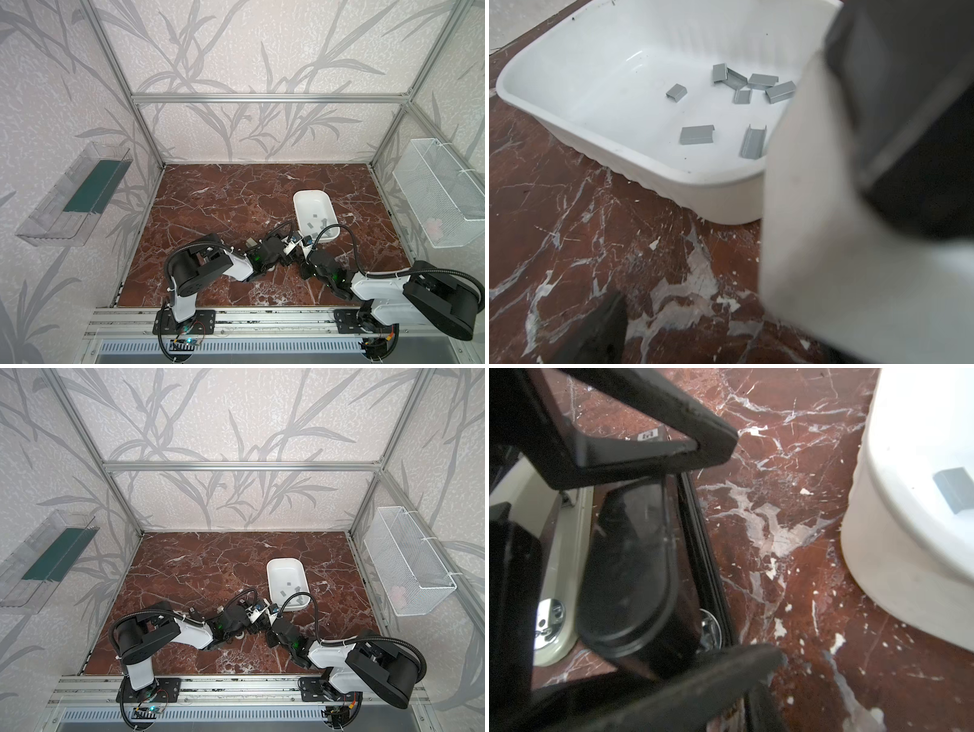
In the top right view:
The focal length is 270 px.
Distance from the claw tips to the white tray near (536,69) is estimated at 9.3 inches.
